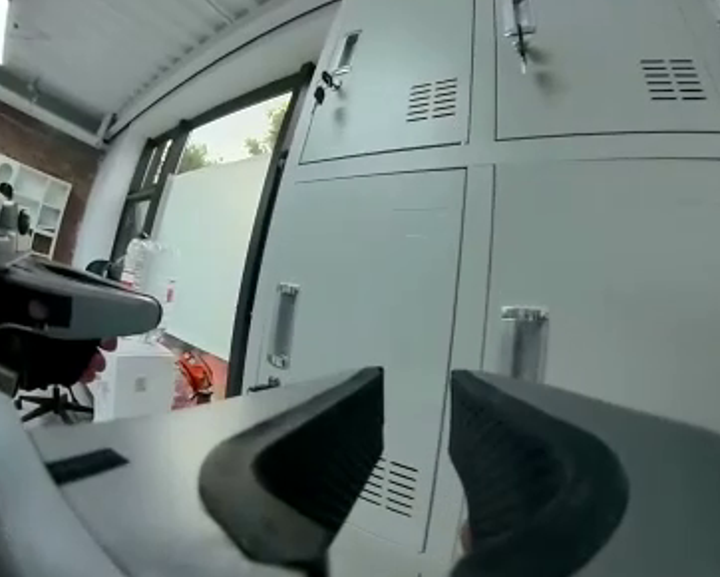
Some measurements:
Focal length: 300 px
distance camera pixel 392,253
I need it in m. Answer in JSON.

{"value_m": 0.323}

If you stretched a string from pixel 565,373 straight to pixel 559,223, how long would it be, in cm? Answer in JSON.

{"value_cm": 13.4}

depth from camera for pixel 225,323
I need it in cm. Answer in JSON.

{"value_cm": 176.1}

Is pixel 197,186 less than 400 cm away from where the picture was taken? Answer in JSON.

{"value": true}

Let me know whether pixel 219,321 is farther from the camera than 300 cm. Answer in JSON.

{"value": false}

